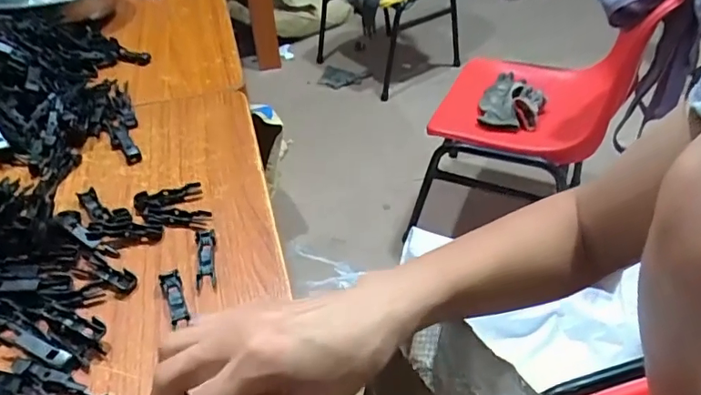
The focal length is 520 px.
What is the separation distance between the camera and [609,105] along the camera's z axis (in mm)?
922

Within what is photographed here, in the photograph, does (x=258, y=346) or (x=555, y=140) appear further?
(x=555, y=140)

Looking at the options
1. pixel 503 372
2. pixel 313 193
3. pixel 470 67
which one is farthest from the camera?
pixel 313 193

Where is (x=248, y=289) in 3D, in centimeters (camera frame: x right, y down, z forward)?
(-7.3, 6.6, 37.1)

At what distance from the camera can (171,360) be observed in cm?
25.6

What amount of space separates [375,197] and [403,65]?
2.778 feet

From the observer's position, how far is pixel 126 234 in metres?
0.404

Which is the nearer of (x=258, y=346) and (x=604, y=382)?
(x=258, y=346)

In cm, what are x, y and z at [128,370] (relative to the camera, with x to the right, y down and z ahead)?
(-13.9, 10.9, 32.6)

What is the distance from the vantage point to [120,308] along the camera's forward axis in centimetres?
36.1

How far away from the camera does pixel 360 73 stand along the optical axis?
1.954 metres

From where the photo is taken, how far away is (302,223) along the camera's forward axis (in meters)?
1.273

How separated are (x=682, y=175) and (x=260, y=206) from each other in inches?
11.93

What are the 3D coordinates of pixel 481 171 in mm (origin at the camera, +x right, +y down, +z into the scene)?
(374, -74, 1492)

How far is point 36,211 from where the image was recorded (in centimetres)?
39.9

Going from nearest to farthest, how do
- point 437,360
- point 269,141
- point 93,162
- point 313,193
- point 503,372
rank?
point 503,372 → point 437,360 → point 93,162 → point 269,141 → point 313,193

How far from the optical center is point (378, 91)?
1928mm

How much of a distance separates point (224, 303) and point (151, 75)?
374 millimetres

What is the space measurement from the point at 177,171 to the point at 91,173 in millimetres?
81

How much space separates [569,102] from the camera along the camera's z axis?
1.121 m

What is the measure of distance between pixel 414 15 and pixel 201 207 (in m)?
1.642

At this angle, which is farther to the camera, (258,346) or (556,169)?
(556,169)
